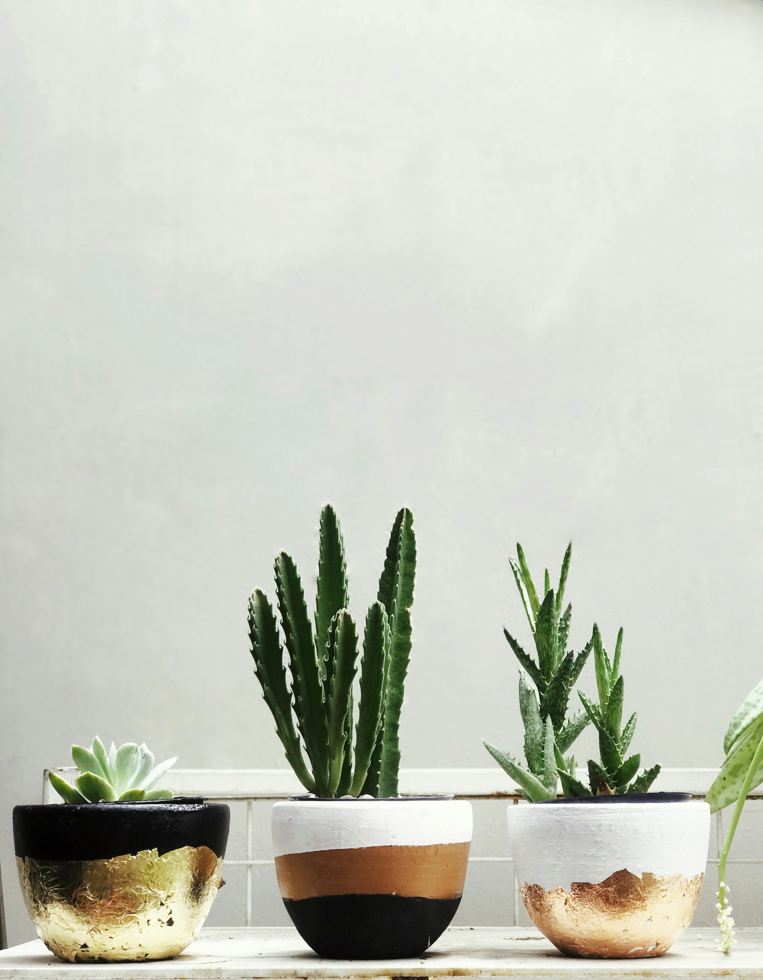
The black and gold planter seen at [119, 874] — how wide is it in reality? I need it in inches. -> 4.6 in
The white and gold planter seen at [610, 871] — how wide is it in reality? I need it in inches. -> 4.3 in
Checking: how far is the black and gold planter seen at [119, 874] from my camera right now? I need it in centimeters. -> 81.0 cm
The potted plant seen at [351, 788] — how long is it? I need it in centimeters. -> 26.6 cm
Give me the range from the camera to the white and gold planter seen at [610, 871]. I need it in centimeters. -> 80.8 cm
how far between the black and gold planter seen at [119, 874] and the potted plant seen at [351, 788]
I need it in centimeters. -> 14.9 cm
